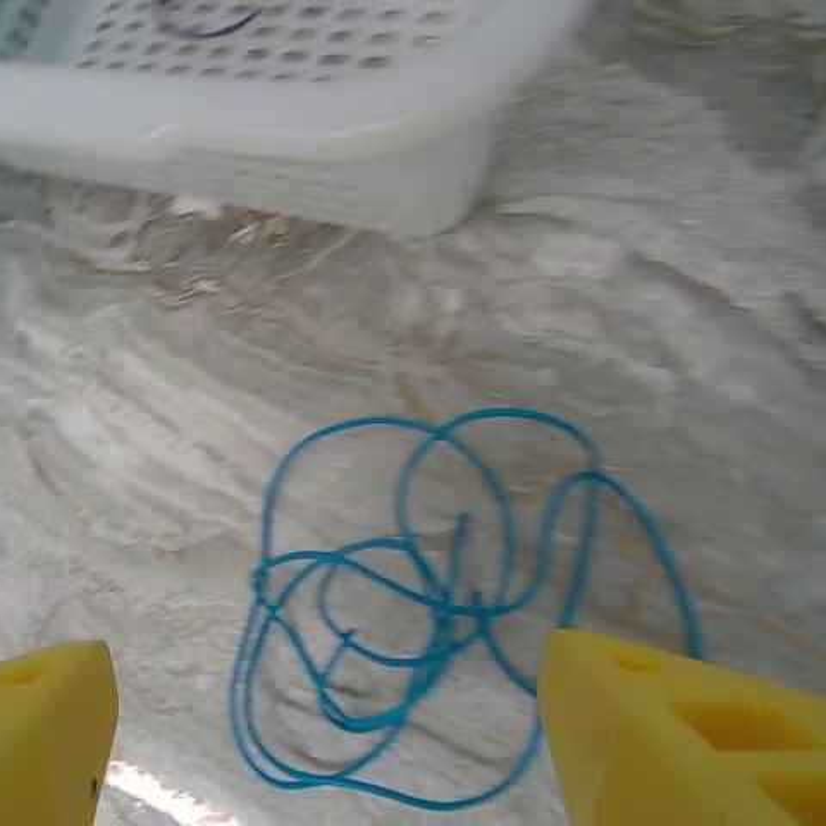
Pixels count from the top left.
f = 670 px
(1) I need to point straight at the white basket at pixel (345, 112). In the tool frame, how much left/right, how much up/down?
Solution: right: 0.3cm, up: 7.0cm
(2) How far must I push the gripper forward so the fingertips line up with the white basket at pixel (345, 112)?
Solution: 4.3cm
